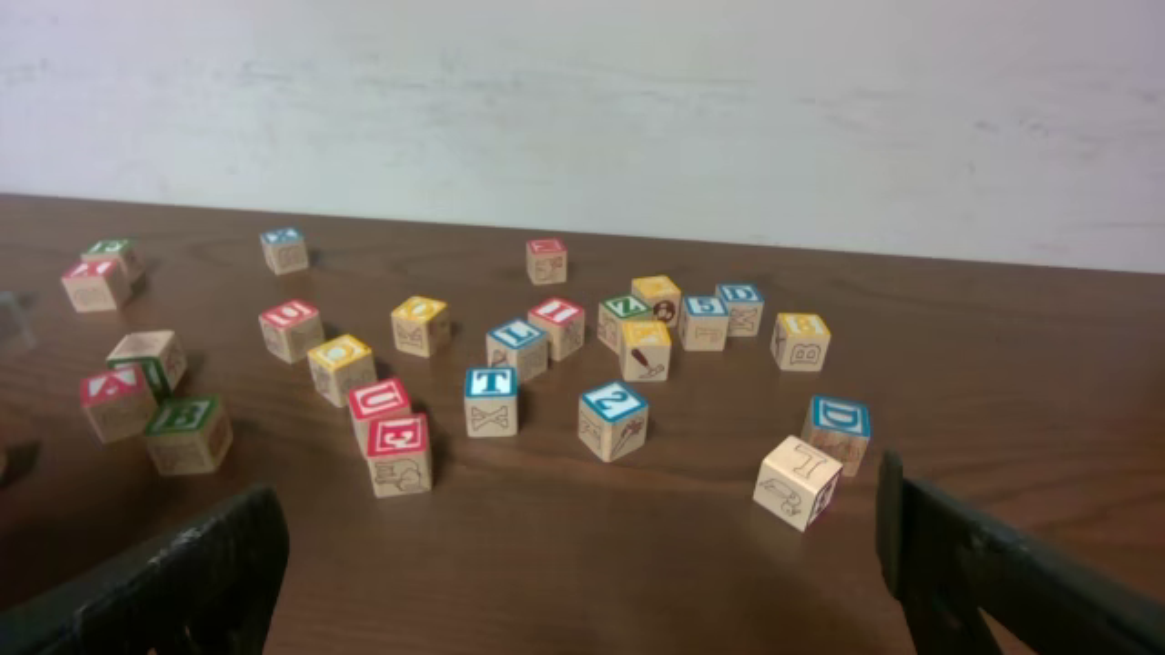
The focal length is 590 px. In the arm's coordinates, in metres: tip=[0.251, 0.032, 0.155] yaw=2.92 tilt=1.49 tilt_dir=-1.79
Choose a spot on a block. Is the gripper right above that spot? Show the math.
Block: at (798, 470)
Where the gripper would land: below the picture
Error right in the picture ≈ 0.110 m
Error up in the picture ≈ 0.160 m
Picture right, in the arm's axes = (cos(yaw), sin(yaw)) = (cos(2.92), sin(2.92)) = (-0.976, 0.220)
Picture up, in the arm's axes = (-sin(yaw), cos(yaw)) = (-0.220, -0.976)
Move = error right × picture right + error up × picture up = 0.110 × (-0.976, 0.220) + 0.160 × (-0.220, -0.976) = (-0.143, -0.132) m
Goal = tip + move = (0.251, 0.032) + (-0.143, -0.132) = (0.108, -0.100) m
Distance to move = √((-0.143)² + (-0.132)²) = 0.195 m
Lined up (within 0.02 m)? 0.195 ≥ 0.02, so no
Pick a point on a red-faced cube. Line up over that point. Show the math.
Red-faced cube: at (556, 317)
Where the gripper would land: below the picture
Error right in the picture ≈ -0.017 m
Error up in the picture ≈ 0.300 m
Picture right, in the arm's axes = (cos(yaw), sin(yaw)) = (cos(2.92), sin(2.92)) = (-0.976, 0.220)
Picture up, in the arm's axes = (-sin(yaw), cos(yaw)) = (-0.220, -0.976)
Move = error right × picture right + error up × picture up = -0.017 × (-0.976, 0.220) + 0.300 × (-0.220, -0.976) = (-0.049, -0.297) m
Goal = tip + move = (0.251, 0.032) + (-0.049, -0.297) = (0.202, -0.265) m
Distance to move = √((-0.049)² + (-0.297)²) = 0.301 m
Already lined up (within 0.02 m)? 0.301 ≥ 0.02, so no
